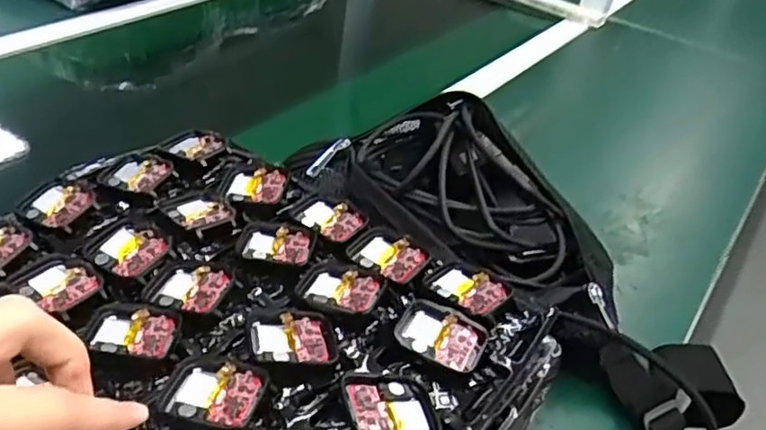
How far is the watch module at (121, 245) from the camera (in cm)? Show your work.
Edges: (103, 270), (158, 227)
Real span ~ 3.9 cm
Span in the image = sqrt((158 - 103)**2 + (270 - 227)**2) = 70 px
Focal length ~ 660 px
Distance = focal length * real span / span in the image = 660 * 3.9 / 70 = 36.8 cm
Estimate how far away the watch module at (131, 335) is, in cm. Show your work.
Edges: (88, 324), (176, 337)
Real span ~ 4.3 cm
Span in the image = sqrt((176 - 88)**2 + (337 - 324)**2) = 89 px
Distance = focal length * real span / span in the image = 660 * 4.3 / 89 = 31.9 cm
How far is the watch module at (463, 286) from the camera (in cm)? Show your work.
Edges: (438, 270), (500, 306)
Real span ~ 3.9 cm
Span in the image = sqrt((500 - 438)**2 + (306 - 270)**2) = 72 px
Distance = focal length * real span / span in the image = 660 * 3.9 / 72 = 35.8 cm
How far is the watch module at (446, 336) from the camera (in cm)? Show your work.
Edges: (402, 315), (481, 355)
Real span ~ 4.4 cm
Span in the image = sqrt((481 - 402)**2 + (355 - 315)**2) = 89 px
Distance = focal length * real span / span in the image = 660 * 4.4 / 89 = 32.6 cm
